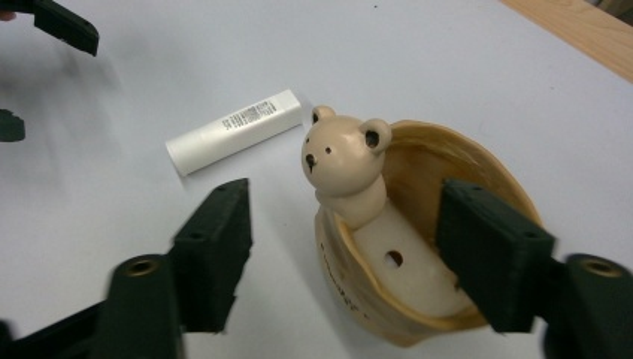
Say the depth of the spot at pixel <342, 340>. [cm]
16.2 cm
camera to the spot at pixel <123, 124> distance pls
[cm]
23.9 cm
How far is the spot at pixel <123, 124> away from the spot at pixel <603, 17>? [cm]
43.1 cm
Estimate depth: the spot at pixel <188, 145>. [cm]
19.9 cm
How much further from the lens than the spot at pixel <544, 211> is the spot at pixel <603, 17>? [cm]
11.1 cm
Check the photo: how much farther is the spot at pixel <309, 323> than the spot at pixel <217, 259>? [cm]
9.7 cm
